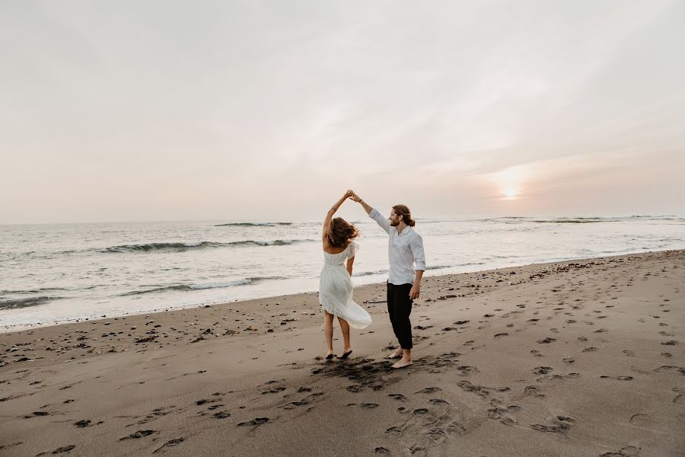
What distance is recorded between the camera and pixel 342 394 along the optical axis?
395 cm

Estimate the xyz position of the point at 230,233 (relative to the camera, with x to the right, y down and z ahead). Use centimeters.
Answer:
(-1582, 70, 5353)

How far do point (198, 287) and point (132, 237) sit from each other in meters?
39.1

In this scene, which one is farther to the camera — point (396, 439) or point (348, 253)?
point (348, 253)

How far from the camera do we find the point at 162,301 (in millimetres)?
12125

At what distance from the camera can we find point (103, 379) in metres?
5.28

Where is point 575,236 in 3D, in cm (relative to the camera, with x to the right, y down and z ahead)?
(2156, 74, 3512)

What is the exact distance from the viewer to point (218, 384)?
4.64 m

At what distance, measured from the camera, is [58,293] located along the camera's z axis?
45.1 ft

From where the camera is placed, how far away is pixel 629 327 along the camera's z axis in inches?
217

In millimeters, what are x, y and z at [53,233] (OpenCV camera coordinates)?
(-44446, 761, 58469)

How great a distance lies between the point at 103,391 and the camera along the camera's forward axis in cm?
475

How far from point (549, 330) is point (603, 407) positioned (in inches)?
100

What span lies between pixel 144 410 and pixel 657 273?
12600 millimetres

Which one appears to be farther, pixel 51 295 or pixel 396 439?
pixel 51 295

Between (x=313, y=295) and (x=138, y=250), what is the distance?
24.3 meters

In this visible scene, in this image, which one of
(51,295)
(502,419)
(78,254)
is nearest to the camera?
(502,419)

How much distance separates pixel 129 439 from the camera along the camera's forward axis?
3.36 metres

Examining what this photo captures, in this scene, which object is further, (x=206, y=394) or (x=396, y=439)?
(x=206, y=394)

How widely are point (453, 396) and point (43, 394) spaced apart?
5042 mm

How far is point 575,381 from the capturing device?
3.88m

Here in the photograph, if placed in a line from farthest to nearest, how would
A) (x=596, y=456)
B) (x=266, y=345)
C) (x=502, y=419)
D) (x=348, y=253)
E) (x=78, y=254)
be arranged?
(x=78, y=254) > (x=266, y=345) > (x=348, y=253) > (x=502, y=419) > (x=596, y=456)

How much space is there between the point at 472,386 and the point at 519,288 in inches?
288
